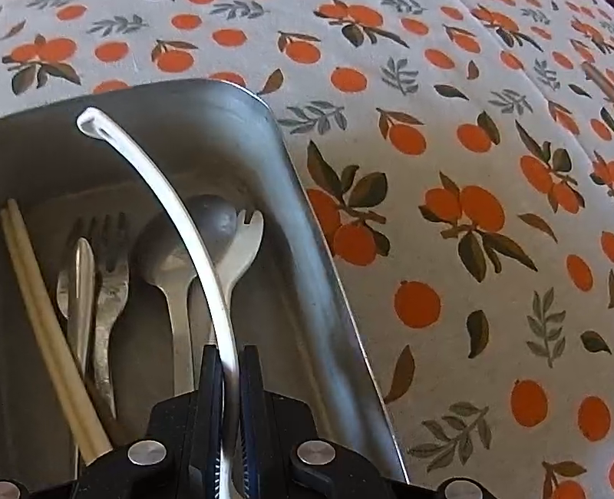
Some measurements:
Tell me the depth offset from the white spork at (240, 251) to the spot at (79, 26). Roughly is fine. Answer in a sentence. It's 3 in farther away.
distance camera the metal spoon at (167, 274)
Roughly is fine. Answer in a sentence. It's 6 in away.
Tell me the distance from the camera to the metal tin at (313, 274). Roughly is fine. Tell me briefly. Close to 6 in.
Estimate how far from the lens the spot at (43, 110) is. Roughly is fine. Tell me briefly. 6 in from the camera.
Who's farther from the camera here, the spot at (96, 155) or the spot at (439, 243)? Answer in a sentence. That would be the spot at (439, 243).
Which is the far one, the spot at (533, 434) or the spot at (29, 408)? Tell me briefly. Looks like the spot at (533, 434).
Estimate the camera's range to the spot at (43, 323). Roughly is fine. Tell me briefly. Around 6 in.
Tell me the distance between the metal spoon at (167, 274) and the metal tin at (313, 274). Roughly is fine. Tell me briefly. About 2 in apart.
